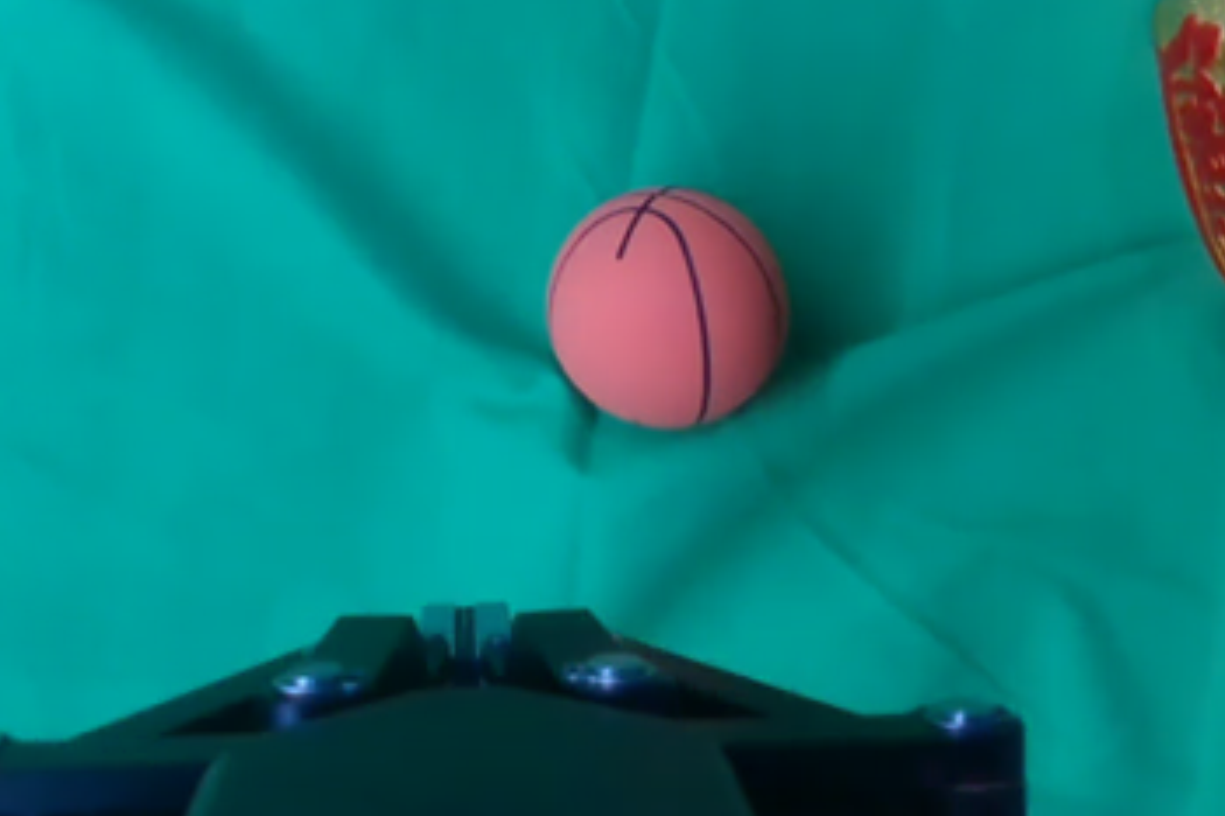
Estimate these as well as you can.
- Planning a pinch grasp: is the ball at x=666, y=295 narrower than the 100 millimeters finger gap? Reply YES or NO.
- YES
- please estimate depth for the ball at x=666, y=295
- about 14.8 inches
